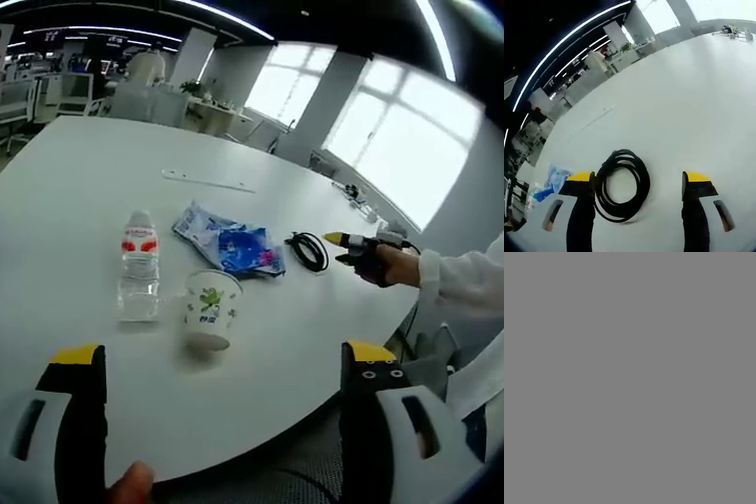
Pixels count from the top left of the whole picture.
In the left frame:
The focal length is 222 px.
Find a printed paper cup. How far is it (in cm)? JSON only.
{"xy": [211, 308], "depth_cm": 23.3}
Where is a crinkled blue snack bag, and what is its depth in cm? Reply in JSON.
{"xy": [228, 241], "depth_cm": 36.5}
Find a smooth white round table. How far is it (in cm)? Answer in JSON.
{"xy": [70, 178], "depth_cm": 38.2}
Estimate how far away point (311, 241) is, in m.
0.539
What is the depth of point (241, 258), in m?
0.367
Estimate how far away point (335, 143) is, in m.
2.467
